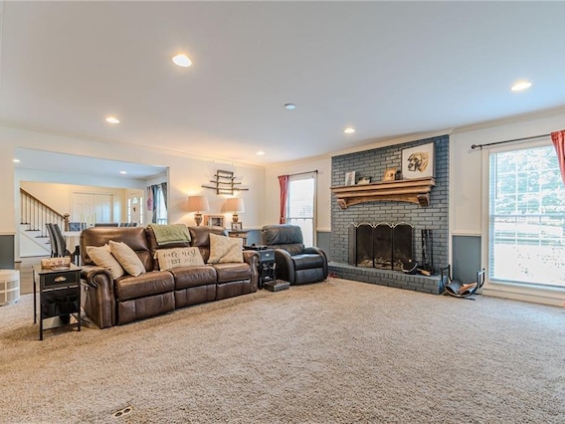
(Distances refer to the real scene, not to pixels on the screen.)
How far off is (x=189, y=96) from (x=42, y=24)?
1414 millimetres

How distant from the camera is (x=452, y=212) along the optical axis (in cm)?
476

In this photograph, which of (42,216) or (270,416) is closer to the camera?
(270,416)

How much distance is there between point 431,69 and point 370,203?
10.4ft

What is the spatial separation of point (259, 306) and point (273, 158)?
12.9 ft

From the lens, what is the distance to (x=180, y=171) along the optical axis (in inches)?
247

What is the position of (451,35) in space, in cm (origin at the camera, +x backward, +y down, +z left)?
(-231, -136, -130)

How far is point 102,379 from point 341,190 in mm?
4864

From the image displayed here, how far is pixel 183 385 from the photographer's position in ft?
6.71

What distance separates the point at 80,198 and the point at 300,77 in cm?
1006

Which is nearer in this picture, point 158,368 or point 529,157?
point 158,368

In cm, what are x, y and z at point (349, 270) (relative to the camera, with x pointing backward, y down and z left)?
(-555, 107, -124)

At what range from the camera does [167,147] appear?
5.91 m

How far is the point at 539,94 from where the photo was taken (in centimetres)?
340

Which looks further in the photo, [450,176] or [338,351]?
[450,176]

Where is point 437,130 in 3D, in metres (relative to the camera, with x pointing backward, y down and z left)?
(-4.80, -1.30, -2.48)

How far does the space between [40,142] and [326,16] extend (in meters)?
4.84

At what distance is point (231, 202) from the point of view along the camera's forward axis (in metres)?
6.74

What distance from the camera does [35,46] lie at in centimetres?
249

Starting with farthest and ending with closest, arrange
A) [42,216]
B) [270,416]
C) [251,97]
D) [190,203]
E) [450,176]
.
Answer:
[42,216] > [190,203] > [450,176] > [251,97] > [270,416]

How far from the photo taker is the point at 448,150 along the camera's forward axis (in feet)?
15.7

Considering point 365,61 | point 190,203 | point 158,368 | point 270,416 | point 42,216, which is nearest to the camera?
point 270,416

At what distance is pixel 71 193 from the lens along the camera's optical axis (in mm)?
10057
